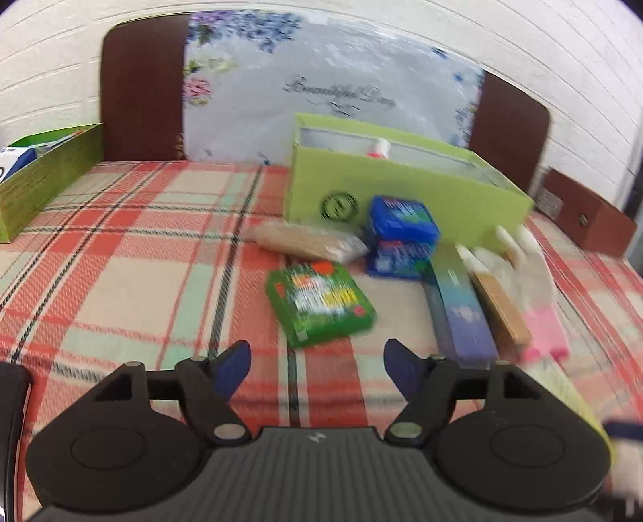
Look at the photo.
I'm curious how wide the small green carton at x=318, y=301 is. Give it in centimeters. 6.0cm
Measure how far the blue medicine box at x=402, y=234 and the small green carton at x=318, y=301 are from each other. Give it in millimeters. 91mm
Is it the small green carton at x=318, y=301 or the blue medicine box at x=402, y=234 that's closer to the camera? The small green carton
